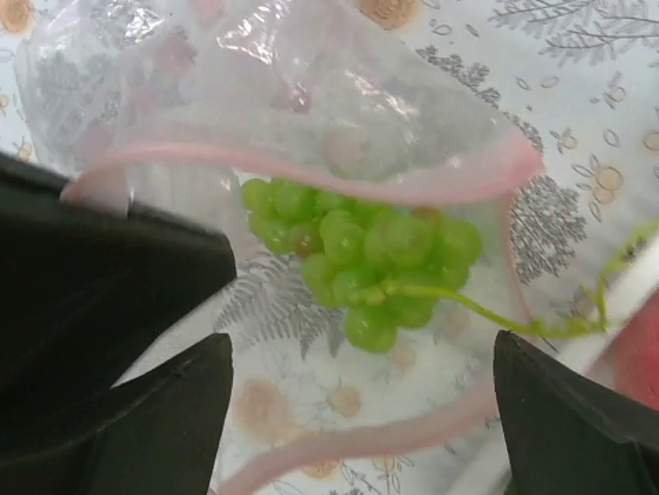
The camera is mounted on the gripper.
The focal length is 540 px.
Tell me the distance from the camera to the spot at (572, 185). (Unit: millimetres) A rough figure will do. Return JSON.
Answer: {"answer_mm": 243}
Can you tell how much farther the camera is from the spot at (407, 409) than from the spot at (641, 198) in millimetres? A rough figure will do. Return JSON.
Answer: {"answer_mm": 50}
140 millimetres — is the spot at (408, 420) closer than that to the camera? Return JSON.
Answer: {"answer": false}
